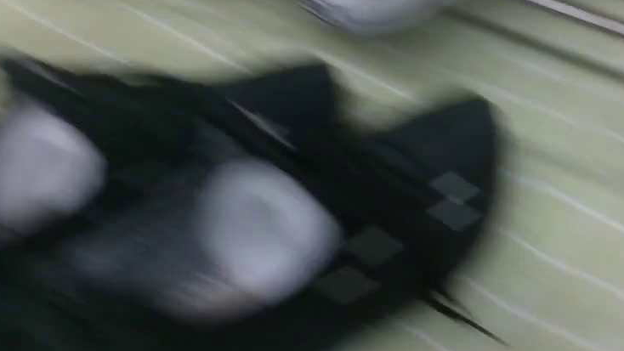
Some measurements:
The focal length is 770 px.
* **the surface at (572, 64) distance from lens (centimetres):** 52.2
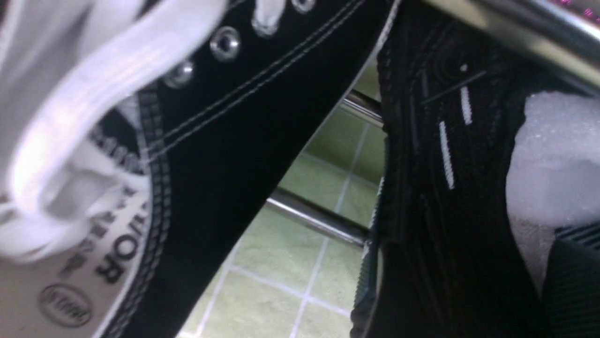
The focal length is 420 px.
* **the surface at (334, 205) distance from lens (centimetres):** 24.7
